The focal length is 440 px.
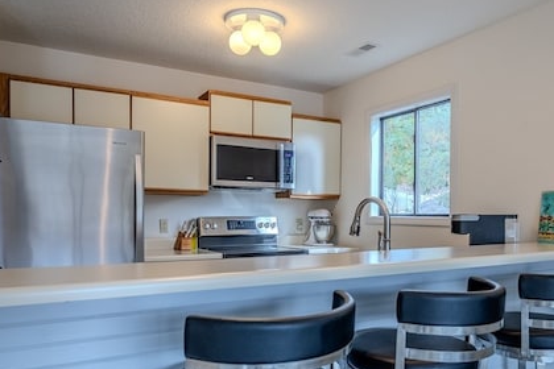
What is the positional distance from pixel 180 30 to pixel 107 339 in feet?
7.49

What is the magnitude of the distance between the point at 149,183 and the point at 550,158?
2709 millimetres

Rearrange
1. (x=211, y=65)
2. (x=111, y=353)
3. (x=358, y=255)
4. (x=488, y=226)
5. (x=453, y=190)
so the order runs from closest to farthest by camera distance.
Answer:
1. (x=111, y=353)
2. (x=358, y=255)
3. (x=488, y=226)
4. (x=453, y=190)
5. (x=211, y=65)

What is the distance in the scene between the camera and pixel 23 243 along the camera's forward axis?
2.60 metres

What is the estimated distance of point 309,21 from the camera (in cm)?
285

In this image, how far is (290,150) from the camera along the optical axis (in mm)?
3859

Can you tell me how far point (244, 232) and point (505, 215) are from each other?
2148 mm

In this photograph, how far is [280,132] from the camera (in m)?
3.91

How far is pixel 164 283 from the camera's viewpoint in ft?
3.59

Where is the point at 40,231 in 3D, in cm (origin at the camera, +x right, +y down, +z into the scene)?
(-137, 28, 264)

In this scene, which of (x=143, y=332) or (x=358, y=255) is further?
(x=358, y=255)

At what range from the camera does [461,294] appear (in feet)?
4.03

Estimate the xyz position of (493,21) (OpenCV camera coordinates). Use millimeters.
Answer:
(1376, -1025, 2800)

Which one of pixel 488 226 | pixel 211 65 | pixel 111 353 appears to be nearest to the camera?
pixel 111 353

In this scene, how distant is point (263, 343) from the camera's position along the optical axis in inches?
36.9

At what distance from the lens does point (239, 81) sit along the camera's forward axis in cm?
414

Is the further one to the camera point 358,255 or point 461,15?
point 461,15

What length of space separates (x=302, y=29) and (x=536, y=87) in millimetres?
1481

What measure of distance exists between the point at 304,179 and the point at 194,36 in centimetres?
155

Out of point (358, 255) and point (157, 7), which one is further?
point (157, 7)

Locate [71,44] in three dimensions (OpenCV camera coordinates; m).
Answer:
(-1.45, -0.99, 3.35)

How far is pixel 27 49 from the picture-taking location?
11.1 feet

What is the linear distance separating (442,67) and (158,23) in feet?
6.41
